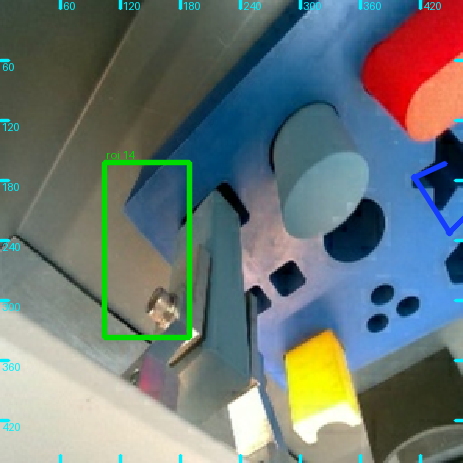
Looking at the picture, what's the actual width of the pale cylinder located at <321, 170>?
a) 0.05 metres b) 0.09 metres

a) 0.05 metres

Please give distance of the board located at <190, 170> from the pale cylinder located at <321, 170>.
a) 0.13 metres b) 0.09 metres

b) 0.09 metres

